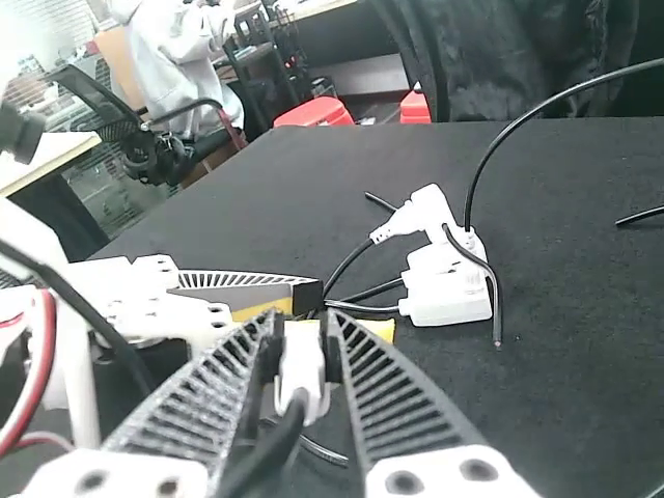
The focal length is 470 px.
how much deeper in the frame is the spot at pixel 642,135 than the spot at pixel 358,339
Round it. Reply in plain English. Depth-wise, the spot at pixel 642,135 exceeds the spot at pixel 358,339 by 10 in.
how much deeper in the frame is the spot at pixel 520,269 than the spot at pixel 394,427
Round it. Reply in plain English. Depth-wise, the spot at pixel 520,269 exceeds the spot at pixel 394,427 by 9 in.
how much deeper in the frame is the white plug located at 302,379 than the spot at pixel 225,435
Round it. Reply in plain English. Depth-wise, the white plug located at 302,379 exceeds the spot at pixel 225,435 by 1 in.
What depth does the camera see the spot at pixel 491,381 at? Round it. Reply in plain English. From where the picture was taken, the spot at pixel 491,381 is about 11 in away.
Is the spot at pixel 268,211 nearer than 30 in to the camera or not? yep
